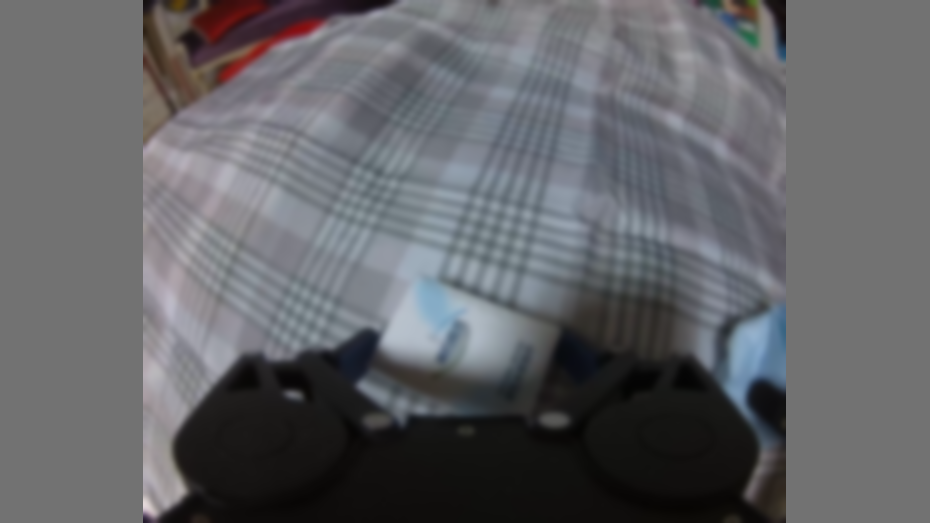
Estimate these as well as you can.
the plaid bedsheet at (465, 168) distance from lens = 0.198 m.
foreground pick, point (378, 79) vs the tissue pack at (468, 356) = The tissue pack at (468, 356).
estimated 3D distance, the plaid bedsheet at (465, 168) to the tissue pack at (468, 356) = 0.130 m.
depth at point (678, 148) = 0.220 m.
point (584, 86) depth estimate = 0.258 m.
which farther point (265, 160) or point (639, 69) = Point (639, 69).
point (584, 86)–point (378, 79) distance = 0.203 m.
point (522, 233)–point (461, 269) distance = 0.042 m.
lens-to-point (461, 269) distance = 0.165 m.
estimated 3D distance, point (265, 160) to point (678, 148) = 0.358 m.
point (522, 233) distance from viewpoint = 0.171 m.
